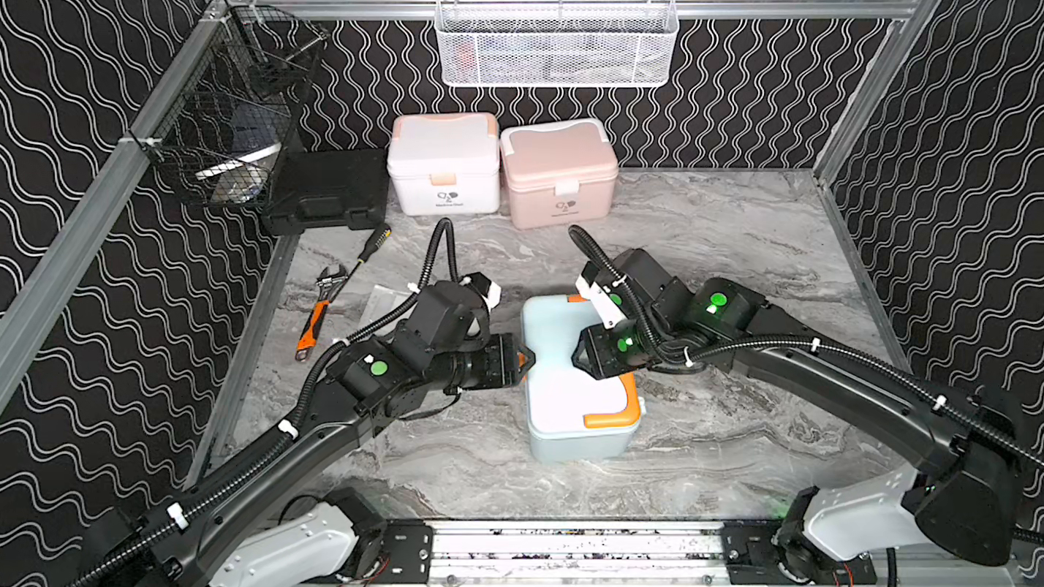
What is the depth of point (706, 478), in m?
0.832
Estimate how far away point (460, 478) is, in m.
0.826
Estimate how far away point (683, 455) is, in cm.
85.1
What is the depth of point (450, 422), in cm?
88.0
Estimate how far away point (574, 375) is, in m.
0.767
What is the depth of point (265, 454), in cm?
45.5
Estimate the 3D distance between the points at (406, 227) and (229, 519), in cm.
74.2
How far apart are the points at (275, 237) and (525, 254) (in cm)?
54.0
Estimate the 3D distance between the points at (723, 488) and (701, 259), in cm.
42.7
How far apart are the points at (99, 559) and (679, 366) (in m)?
0.504
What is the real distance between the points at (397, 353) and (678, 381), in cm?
53.1
